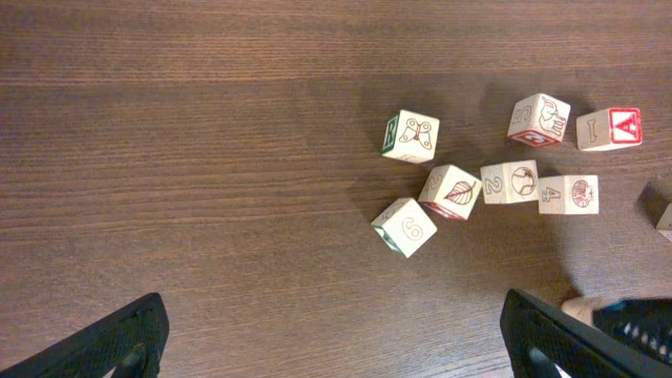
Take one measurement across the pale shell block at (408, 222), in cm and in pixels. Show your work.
Actual size ≈ 3.4 cm
Edge pixels: (386, 243), (422, 210)
Apparent size = √((422 − 386)² + (243 − 210)²) = 49 px
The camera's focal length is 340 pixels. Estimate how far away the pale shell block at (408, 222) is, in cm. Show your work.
Depth = focal length × actual size ÷ apparent size = 340 × 3.4 ÷ 49 = 23.6 cm
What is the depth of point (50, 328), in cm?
22.4
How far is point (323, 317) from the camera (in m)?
0.26
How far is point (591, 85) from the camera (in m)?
0.31
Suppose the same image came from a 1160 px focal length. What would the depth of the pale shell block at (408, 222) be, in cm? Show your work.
Depth = focal length × actual size ÷ apparent size = 1160 × 3.4 ÷ 49 = 80.5 cm
